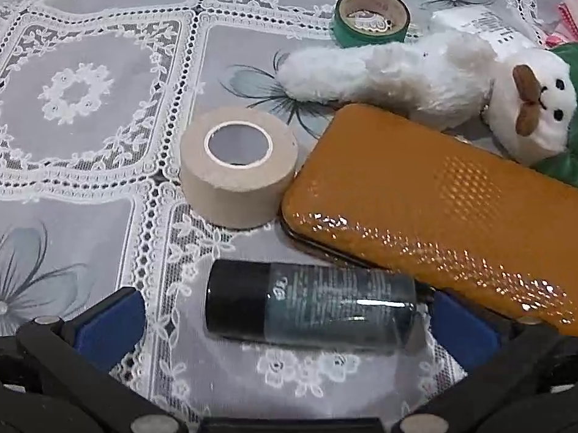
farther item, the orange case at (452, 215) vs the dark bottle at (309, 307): The orange case
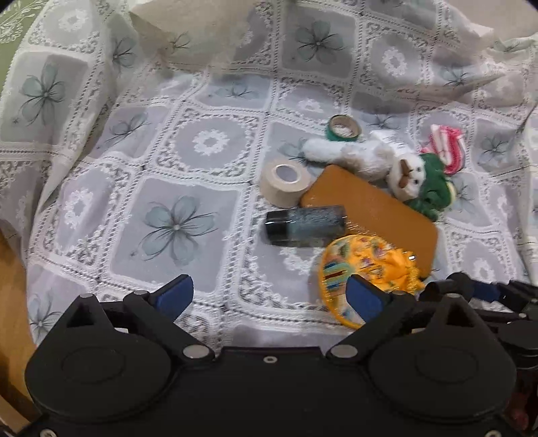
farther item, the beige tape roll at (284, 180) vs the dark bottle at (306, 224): The beige tape roll
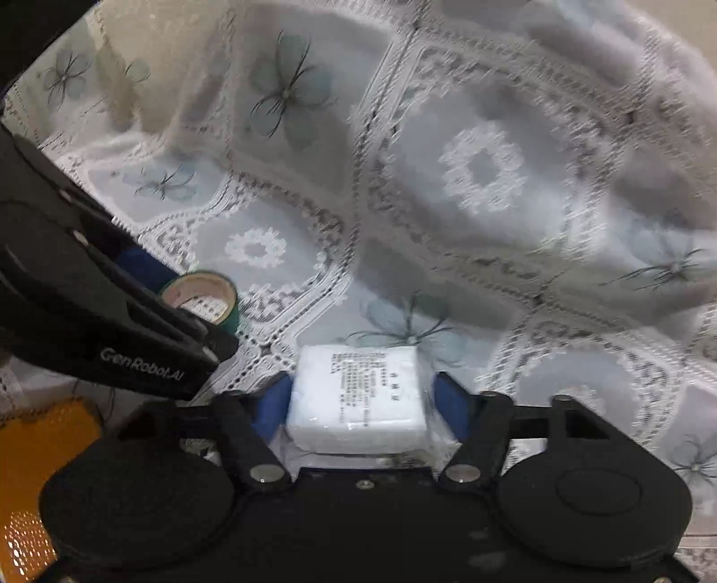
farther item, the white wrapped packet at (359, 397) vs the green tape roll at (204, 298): The green tape roll
